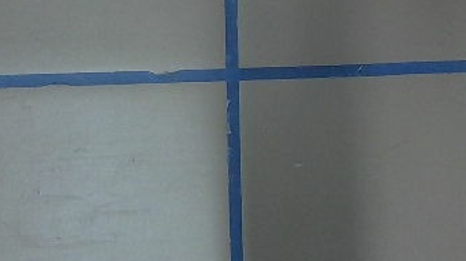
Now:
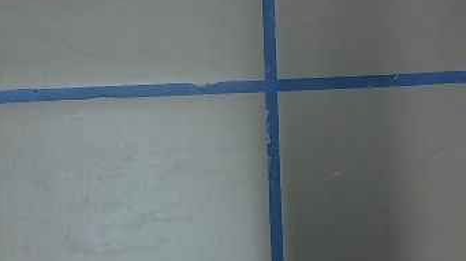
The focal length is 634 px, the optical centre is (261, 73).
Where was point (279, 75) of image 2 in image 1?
[241, 64]
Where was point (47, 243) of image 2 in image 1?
out of view
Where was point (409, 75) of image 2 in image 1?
[374, 65]
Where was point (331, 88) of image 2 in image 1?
[294, 77]
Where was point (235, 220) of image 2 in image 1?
[194, 213]
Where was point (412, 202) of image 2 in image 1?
[375, 195]
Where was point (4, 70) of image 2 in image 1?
out of view
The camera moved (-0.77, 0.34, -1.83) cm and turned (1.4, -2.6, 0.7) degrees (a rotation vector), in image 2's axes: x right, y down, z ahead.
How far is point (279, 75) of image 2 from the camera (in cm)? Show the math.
Same point in image 1: (241, 64)
Lens distortion: small
Without the rotation = (241, 64) rotated by (-1.4, 2.6, -0.7) degrees = (270, 80)
Parallax in x = 270 - 279 = -9 px, too small to triangulate
Estimated depth ≈ 51.3 cm
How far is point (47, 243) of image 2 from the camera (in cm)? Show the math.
Same point in image 1: out of view, so can't triangulate
Estimated depth ≈ 51.1 cm
